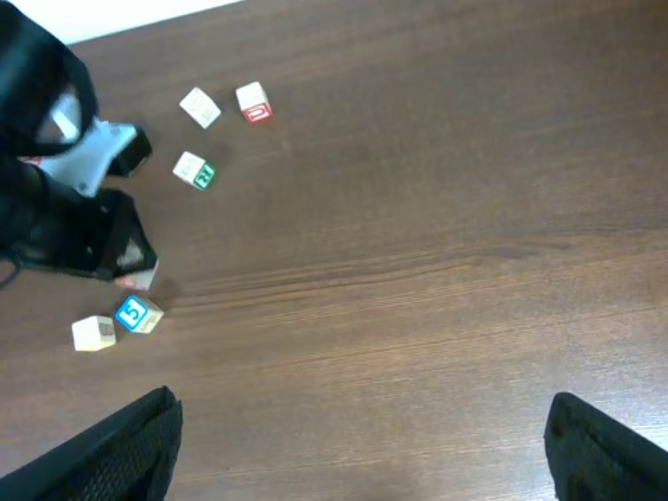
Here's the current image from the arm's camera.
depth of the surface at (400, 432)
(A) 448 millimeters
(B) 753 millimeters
A
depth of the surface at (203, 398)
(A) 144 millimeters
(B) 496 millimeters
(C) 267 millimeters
B
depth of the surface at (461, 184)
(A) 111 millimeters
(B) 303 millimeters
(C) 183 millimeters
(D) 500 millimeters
D
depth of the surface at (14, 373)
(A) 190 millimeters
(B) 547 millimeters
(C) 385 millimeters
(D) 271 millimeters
B
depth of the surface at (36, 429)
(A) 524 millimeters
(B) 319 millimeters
A
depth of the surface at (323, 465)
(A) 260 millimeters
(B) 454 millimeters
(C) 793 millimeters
B
